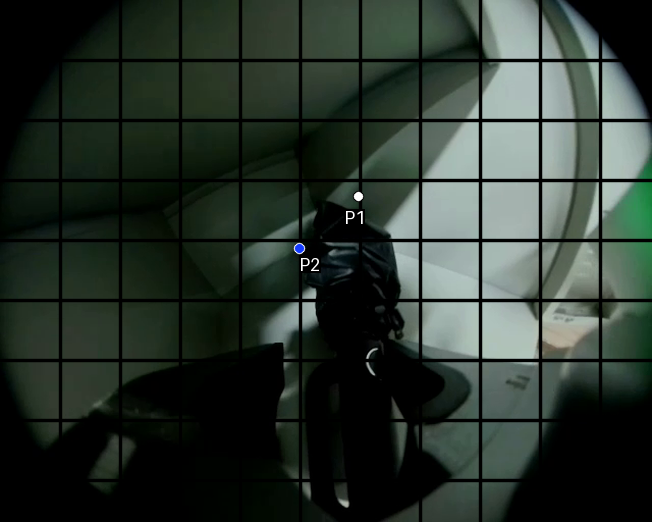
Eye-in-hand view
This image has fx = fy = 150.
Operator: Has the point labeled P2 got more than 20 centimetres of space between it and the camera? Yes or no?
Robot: Yes.
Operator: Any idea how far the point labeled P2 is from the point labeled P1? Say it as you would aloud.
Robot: Seventeen centimetres.
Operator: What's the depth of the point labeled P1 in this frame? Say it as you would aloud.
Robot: Twenty-one centimetres.
